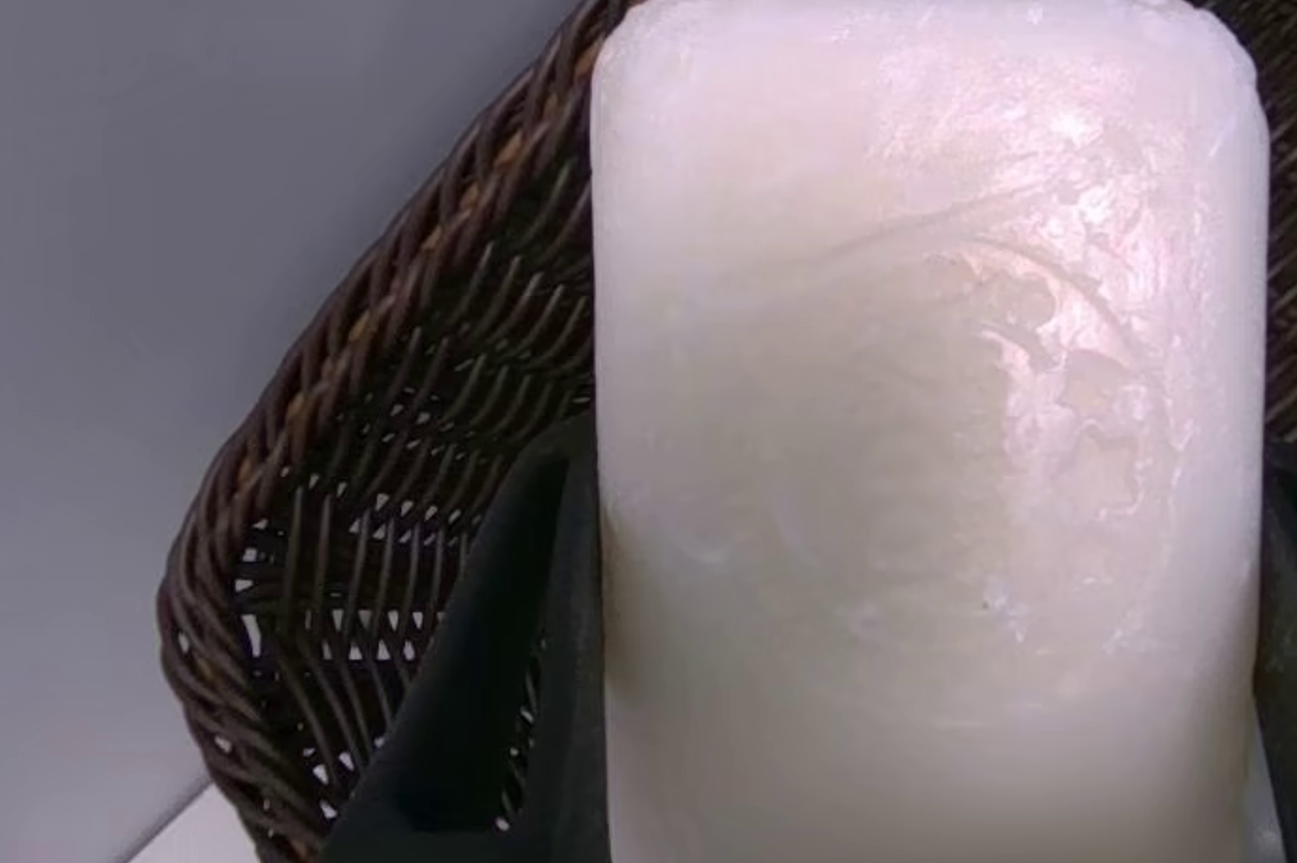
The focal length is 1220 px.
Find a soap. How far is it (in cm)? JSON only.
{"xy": [928, 196], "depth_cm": 10.8}
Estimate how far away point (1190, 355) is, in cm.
11.0
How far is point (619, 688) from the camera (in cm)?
11.7
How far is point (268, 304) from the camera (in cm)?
24.2
